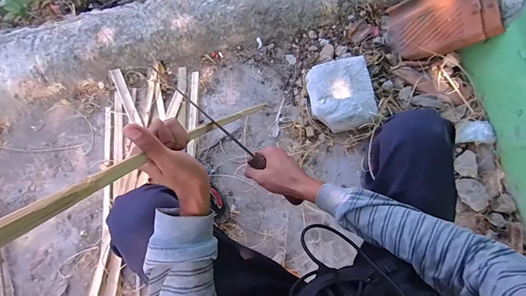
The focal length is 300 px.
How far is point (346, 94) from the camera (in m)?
0.948
